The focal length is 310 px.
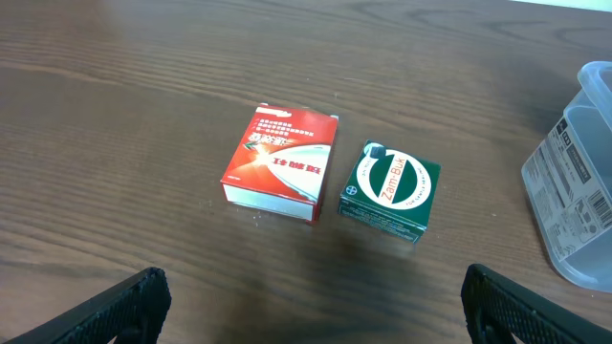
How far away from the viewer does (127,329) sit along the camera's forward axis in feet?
0.25

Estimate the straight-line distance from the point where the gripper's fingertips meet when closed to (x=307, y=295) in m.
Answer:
0.12

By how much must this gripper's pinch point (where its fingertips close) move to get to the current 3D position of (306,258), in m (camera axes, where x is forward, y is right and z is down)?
(0.124, 0.000, 0.027)

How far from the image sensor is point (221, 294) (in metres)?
0.20

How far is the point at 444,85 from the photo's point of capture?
349 millimetres

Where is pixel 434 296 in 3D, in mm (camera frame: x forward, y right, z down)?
(207, 85, 83)

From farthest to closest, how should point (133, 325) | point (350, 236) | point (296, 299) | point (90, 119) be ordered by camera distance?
point (90, 119)
point (350, 236)
point (296, 299)
point (133, 325)

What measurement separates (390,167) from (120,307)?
19.9 cm

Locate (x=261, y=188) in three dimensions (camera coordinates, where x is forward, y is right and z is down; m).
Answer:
(0.218, -0.033, 0.011)

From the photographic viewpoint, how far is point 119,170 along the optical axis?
25.8cm

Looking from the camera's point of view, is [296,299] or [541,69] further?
[541,69]

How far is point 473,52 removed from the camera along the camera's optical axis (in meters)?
0.40

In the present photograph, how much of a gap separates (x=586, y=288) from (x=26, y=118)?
485 millimetres

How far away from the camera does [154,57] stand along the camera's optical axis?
1.167 feet

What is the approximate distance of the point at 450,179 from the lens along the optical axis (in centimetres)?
26.8

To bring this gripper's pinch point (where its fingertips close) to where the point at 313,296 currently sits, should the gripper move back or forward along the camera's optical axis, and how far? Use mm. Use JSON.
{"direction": "forward", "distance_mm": 108}

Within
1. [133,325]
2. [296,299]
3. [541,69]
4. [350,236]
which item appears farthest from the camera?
[541,69]

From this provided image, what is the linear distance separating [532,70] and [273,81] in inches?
12.42

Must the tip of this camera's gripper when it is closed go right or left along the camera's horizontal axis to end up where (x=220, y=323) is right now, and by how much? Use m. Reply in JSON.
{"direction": "left", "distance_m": 0.054}

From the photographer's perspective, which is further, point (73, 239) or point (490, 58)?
point (490, 58)

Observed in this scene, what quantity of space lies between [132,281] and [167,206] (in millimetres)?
170

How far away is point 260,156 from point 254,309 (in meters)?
0.11

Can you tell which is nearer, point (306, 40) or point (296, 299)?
point (296, 299)

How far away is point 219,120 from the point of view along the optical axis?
29.8 centimetres

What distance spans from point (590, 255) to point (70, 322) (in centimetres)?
26.0

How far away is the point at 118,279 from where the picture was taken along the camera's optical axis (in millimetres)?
204

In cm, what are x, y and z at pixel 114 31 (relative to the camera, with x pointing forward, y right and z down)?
(38.7, -24.5, -17.9)
